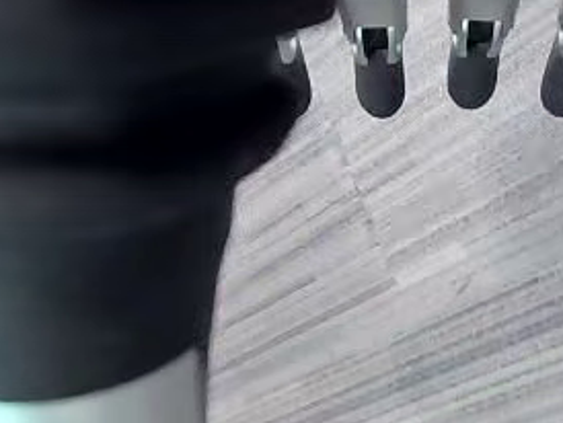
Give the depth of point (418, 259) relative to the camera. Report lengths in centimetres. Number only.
68.9

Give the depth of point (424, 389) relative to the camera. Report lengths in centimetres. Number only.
68.9

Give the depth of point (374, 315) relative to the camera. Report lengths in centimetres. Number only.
73.1

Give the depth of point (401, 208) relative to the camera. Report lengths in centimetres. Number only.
70.1

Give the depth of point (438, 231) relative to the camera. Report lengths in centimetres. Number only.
67.1

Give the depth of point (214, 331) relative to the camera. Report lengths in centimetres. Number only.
90.5

